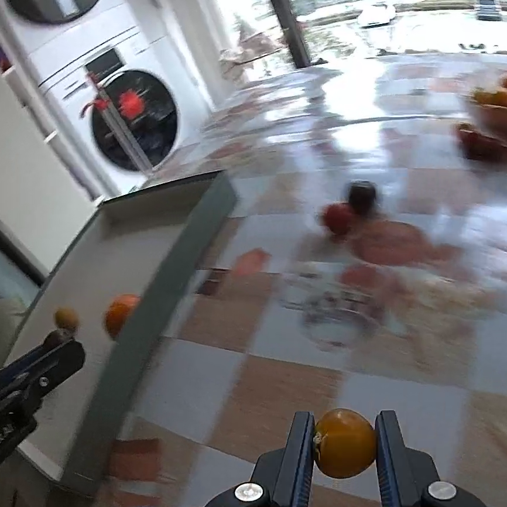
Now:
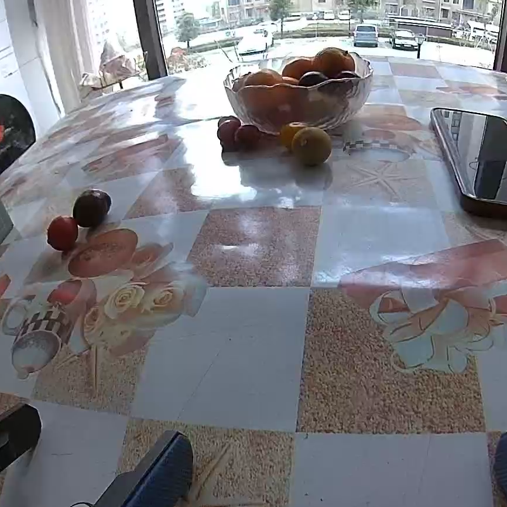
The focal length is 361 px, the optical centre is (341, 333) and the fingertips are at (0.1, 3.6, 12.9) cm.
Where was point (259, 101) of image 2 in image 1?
[499, 117]
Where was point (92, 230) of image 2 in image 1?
[362, 218]
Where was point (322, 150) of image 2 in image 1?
out of view
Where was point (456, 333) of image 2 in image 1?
out of view
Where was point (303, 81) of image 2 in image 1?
out of view
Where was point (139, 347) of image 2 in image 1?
[466, 335]
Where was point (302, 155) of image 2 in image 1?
out of view
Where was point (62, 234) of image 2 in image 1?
[341, 219]
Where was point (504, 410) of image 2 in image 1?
out of view
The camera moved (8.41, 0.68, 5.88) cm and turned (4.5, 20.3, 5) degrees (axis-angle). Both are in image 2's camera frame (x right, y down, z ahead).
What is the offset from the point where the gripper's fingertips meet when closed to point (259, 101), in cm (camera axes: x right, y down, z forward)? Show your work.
Same point in image 1: (499, 117)
Lens distortion: too large to triangulate
Depth by eye ~ 22.1 cm
Right of the camera ~ -6.1 cm
Down from the camera ~ -17.1 cm
Offset = (right, down, depth) - fingertips = (-6.1, -17.1, 22.1) - (0.1, 3.6, 12.9) = (-6.2, -20.7, 9.2) cm
Between the fingers? no
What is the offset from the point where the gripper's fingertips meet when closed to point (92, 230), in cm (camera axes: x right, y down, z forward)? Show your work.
Same point in image 1: (362, 218)
Lens distortion: too large to triangulate
Depth by eye ~ 19.1 cm
Right of the camera ~ -16.6 cm
Down from the camera ~ -6.9 cm
Offset = (right, down, depth) - fingertips = (-16.6, -6.9, 19.1) - (0.1, 3.6, 12.9) = (-16.7, -10.5, 6.2) cm
Between the fingers? no
